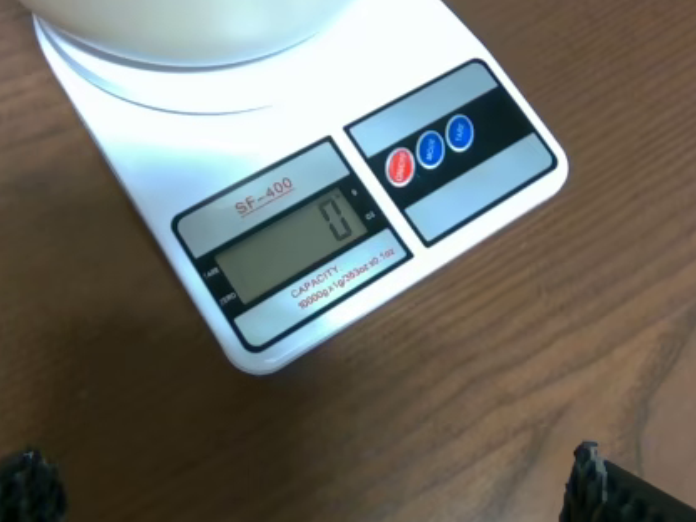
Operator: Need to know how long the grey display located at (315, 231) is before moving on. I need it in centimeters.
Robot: 5.1 centimeters.
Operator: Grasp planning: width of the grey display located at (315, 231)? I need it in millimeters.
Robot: 20 millimeters.
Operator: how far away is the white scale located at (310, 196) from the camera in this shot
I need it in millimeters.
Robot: 195 millimeters.
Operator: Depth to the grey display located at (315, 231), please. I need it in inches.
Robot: 7.5 inches.
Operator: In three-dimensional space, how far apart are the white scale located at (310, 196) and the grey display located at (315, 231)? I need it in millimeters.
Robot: 13 millimeters.
